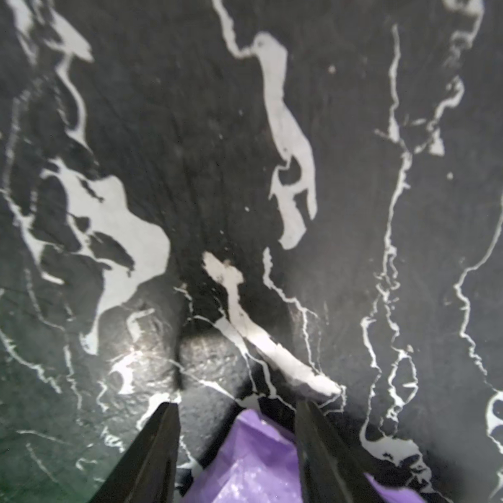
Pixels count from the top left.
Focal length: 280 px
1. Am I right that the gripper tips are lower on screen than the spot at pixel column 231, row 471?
No.
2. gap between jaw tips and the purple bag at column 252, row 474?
From the fingertips, the distance to the purple bag at column 252, row 474 comes to 2.1 cm.
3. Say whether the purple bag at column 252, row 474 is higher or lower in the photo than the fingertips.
The purple bag at column 252, row 474 is lower in the photo.
